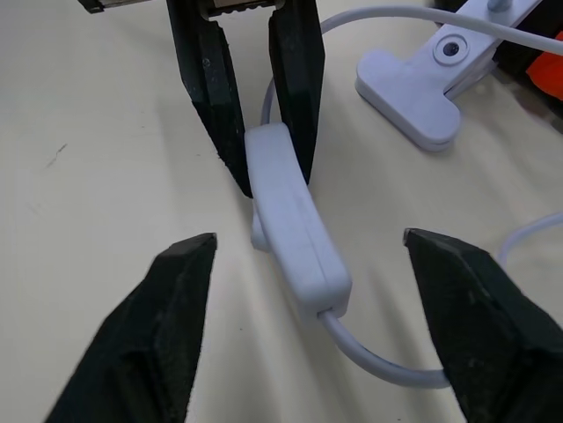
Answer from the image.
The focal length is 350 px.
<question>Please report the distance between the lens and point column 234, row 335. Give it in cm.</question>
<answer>Looking through the camera, point column 234, row 335 is about 14.5 cm away.</answer>
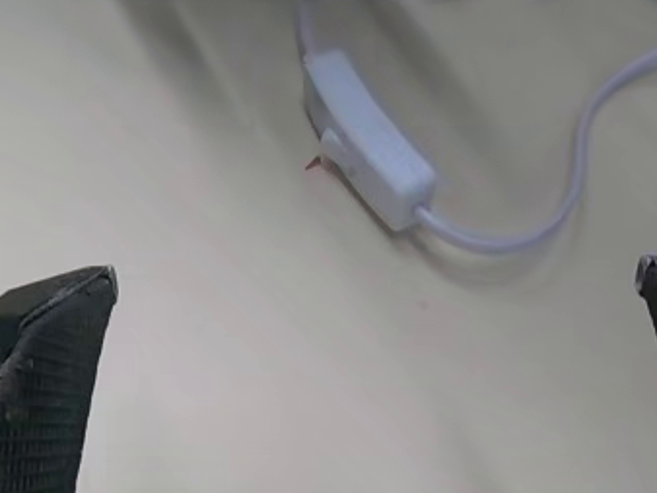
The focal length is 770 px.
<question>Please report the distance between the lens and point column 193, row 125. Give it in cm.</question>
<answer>Looking through the camera, point column 193, row 125 is about 23.3 cm away.</answer>
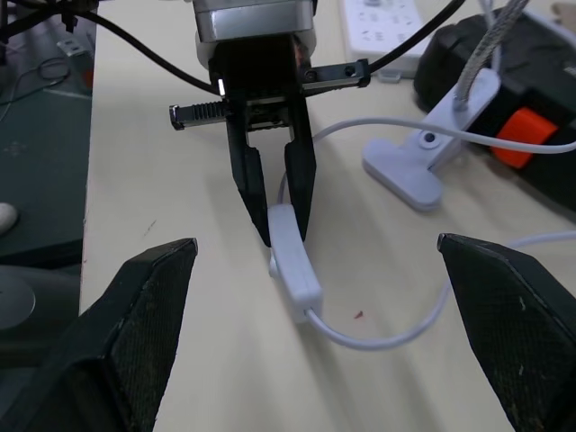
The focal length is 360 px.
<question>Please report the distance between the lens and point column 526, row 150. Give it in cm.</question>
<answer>Looking through the camera, point column 526, row 150 is about 25.3 cm away.</answer>
